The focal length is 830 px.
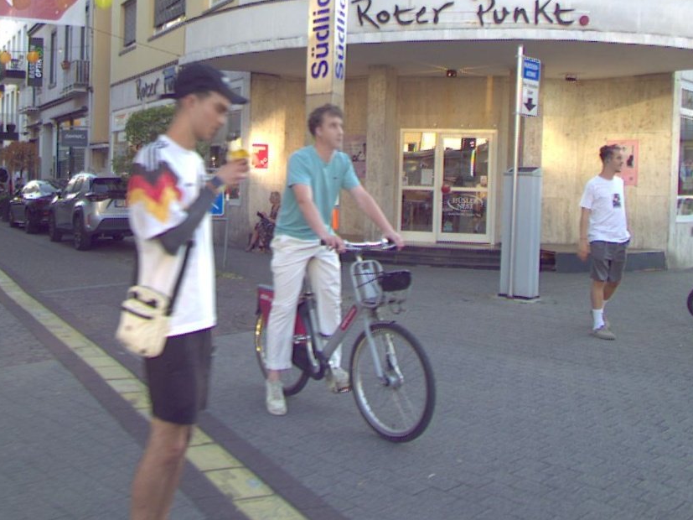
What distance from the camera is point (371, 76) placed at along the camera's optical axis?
15.5 metres

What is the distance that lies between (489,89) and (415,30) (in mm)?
4245

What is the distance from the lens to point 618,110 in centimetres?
1707

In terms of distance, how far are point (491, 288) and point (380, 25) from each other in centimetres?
432

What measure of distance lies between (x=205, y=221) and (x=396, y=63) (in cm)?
1352

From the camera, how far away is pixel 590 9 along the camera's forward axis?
1317 cm

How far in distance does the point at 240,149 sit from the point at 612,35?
1182 centimetres

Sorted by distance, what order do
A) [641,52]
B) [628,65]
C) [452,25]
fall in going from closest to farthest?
[452,25] < [641,52] < [628,65]

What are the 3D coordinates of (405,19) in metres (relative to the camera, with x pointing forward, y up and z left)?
(13.18, 3.62, -0.88)

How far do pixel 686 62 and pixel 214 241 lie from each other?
15.1 metres

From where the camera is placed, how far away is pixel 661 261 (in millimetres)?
16406

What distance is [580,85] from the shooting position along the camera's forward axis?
17423mm

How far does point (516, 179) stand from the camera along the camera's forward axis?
1145 cm

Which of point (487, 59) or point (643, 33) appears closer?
point (643, 33)

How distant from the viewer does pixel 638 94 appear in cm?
1681

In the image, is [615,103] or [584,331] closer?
[584,331]

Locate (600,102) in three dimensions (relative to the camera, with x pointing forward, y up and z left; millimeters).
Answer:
(17264, 3002, -4844)

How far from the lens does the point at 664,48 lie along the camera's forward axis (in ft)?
48.1

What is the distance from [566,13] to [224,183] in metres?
11.4

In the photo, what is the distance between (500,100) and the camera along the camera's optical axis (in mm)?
16933

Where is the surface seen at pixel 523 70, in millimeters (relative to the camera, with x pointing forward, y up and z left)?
(11256, 2395, -2241)

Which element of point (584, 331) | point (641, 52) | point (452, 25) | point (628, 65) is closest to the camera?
point (584, 331)

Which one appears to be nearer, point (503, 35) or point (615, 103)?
point (503, 35)
